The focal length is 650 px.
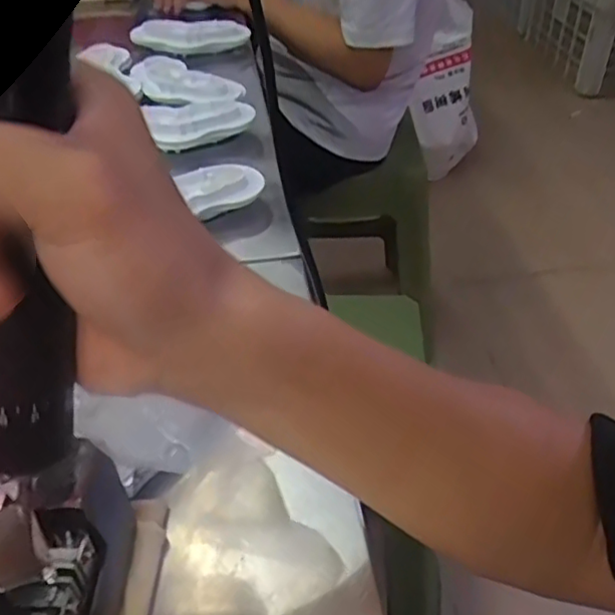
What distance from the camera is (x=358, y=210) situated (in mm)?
1271

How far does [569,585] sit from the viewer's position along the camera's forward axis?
0.321 meters

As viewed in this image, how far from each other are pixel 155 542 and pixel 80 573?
7.3 centimetres

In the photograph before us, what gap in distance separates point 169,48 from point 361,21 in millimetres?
278

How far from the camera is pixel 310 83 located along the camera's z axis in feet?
3.709

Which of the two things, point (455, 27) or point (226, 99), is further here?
point (455, 27)

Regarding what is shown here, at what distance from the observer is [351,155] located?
3.809 feet

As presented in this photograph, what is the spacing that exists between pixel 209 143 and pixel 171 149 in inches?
1.59

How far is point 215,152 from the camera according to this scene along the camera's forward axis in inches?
27.41

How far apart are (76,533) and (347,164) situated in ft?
3.217

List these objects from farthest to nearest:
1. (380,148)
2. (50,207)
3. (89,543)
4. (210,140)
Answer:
(380,148) > (210,140) > (89,543) > (50,207)

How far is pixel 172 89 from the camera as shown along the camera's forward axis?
75.2cm

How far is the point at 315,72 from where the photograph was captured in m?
1.116

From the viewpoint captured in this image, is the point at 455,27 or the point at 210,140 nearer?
the point at 210,140

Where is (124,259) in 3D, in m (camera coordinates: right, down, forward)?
(-0.052, -0.014, 0.187)

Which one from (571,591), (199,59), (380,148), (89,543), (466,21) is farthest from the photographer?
(466,21)

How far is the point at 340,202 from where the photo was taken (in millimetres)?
1257

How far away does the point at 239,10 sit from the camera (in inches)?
41.20

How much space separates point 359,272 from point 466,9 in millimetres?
1064

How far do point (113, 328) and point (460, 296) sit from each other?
164.0 cm

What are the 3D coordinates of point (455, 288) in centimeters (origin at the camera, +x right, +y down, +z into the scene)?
(40.4, -5.2, 176.8)

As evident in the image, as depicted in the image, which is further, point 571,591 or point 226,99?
point 226,99

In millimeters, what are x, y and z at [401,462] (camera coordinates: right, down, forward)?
(40, 65, 272)
